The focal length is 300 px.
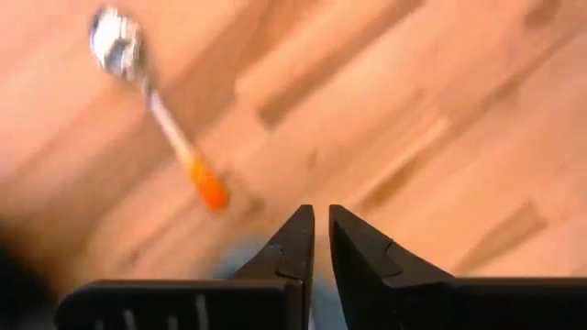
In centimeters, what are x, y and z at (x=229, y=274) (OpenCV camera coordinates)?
(-5.3, 8.7, 24.0)

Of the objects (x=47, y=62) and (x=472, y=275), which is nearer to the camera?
(x=47, y=62)

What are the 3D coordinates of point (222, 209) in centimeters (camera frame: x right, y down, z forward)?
(-5.7, 3.3, 23.2)

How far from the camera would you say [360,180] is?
0.238 metres

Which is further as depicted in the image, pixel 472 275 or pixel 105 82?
pixel 472 275

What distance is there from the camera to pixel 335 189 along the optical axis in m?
0.238

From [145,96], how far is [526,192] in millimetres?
319

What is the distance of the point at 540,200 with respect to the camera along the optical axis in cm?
25.4

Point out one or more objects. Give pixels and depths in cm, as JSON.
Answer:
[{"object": "orange handle", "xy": [161, 119], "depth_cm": 21.9}]

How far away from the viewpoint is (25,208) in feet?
0.721

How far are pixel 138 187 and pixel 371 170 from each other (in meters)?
0.181

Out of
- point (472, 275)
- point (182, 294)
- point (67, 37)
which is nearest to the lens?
point (182, 294)

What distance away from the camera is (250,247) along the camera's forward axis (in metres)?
0.238

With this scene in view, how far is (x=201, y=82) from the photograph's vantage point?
21.9 centimetres

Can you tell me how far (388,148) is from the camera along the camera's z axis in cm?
23.7

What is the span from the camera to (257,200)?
23.4cm

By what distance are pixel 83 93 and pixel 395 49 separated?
234 millimetres

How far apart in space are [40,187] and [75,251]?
55mm
